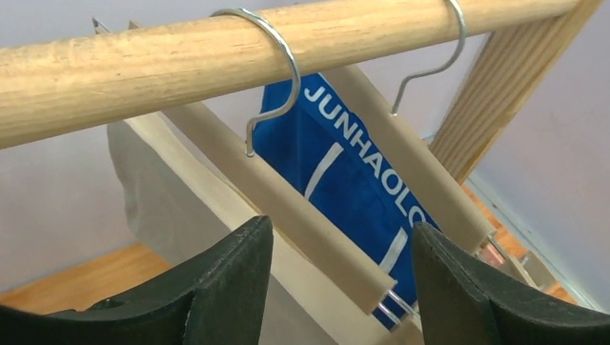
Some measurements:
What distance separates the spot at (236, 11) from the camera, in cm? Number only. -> 15.3
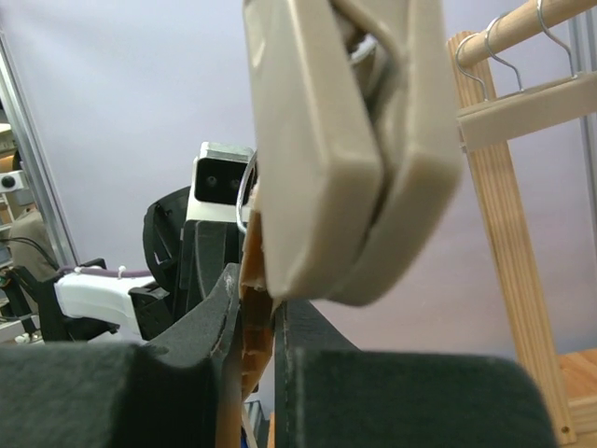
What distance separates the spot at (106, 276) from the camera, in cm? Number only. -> 49.1
